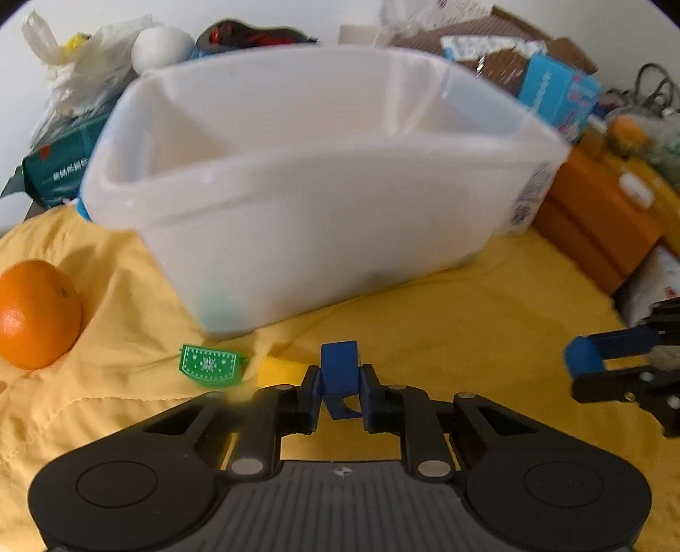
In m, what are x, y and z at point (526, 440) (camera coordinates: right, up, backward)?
(0.046, -0.035, -0.063)

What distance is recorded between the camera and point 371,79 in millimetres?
237

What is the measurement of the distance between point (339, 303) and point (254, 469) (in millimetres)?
169

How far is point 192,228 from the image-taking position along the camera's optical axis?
0.117 meters

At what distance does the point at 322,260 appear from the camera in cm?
17.3

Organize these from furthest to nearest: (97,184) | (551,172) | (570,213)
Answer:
(570,213), (551,172), (97,184)

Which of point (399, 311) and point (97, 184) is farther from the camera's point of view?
point (399, 311)

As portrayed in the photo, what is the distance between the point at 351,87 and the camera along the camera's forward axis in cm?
23.8

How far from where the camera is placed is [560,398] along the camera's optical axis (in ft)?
0.609

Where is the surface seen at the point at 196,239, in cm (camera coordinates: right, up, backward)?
(-6.1, 2.6, -12.4)

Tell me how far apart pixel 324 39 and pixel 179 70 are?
430 mm

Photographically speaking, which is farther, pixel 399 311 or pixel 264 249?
pixel 399 311

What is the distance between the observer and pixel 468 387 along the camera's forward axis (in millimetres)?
193

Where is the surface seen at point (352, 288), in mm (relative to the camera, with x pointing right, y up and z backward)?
(8, 9, -214)

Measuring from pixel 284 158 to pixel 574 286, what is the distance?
11.53 inches

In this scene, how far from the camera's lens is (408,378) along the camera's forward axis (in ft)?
0.636

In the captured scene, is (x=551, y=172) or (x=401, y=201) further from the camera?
(x=551, y=172)

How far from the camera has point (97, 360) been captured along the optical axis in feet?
0.547

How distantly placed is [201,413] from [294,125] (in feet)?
0.838

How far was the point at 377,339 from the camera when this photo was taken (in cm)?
20.9

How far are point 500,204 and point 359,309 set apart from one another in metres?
0.126

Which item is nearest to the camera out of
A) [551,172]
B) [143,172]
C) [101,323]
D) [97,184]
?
[97,184]

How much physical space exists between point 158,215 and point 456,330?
0.655ft
